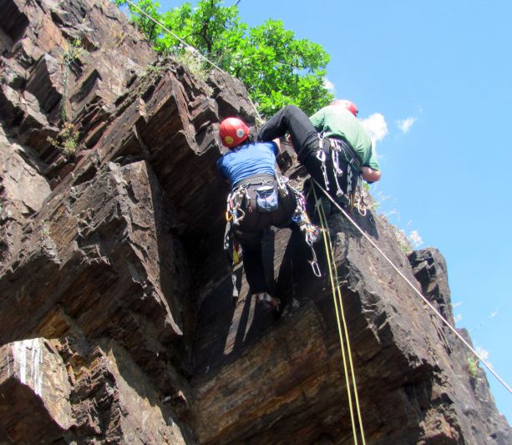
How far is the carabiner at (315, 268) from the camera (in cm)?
737.7
